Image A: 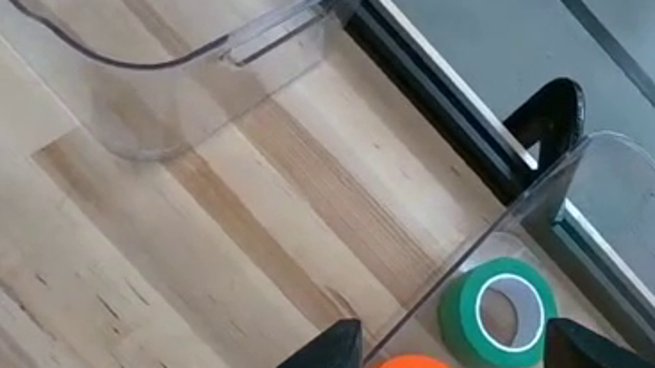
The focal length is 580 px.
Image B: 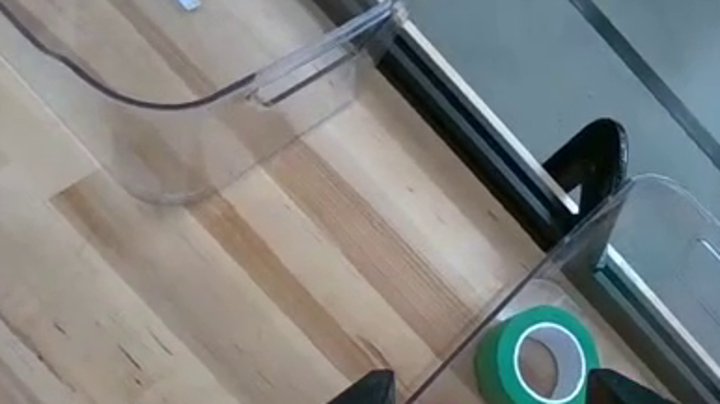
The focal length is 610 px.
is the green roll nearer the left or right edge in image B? right
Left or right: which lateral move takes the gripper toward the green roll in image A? right
